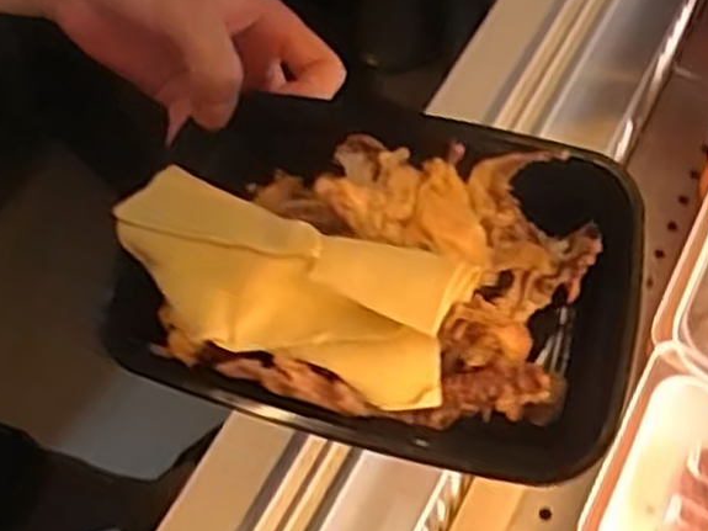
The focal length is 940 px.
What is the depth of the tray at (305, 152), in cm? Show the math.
Edge pixels: (121, 251), (630, 383)
Real size ≈ 21.6 cm
Size in the image = sqrt((630 - 121)^2 + (383 - 251)^2) = 526 px
Distance from the camera = focal length * real size / size in the image = 940 * 21.6 / 526 = 38.6 cm
